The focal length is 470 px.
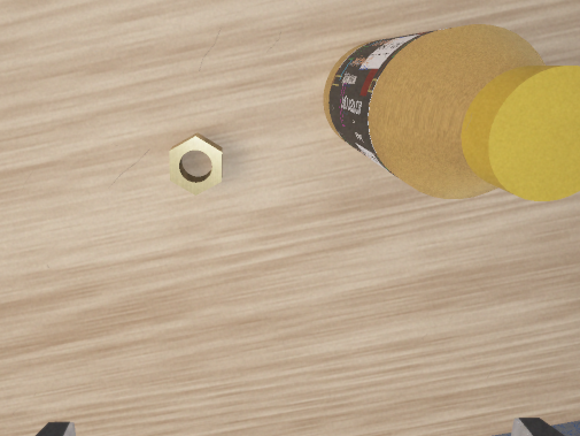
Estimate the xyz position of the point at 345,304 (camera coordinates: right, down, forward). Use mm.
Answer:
(31, 50, 276)

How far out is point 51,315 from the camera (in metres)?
0.257

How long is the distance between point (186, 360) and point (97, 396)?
61mm

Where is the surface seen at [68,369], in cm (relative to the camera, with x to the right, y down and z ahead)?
(-13.3, 9.1, 26.9)

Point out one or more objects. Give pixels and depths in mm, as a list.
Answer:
- bottle (474,114): 116 mm
- nut (187,178): 232 mm

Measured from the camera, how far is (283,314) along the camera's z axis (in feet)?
0.898

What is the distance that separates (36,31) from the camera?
21.2 cm

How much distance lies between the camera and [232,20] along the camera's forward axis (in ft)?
0.728

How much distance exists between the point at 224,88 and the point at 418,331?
0.180 metres

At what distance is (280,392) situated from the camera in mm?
290

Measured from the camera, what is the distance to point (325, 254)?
10.43 inches

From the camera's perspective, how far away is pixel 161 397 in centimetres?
28.2

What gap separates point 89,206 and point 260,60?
0.383 feet

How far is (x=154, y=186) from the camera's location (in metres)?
0.242
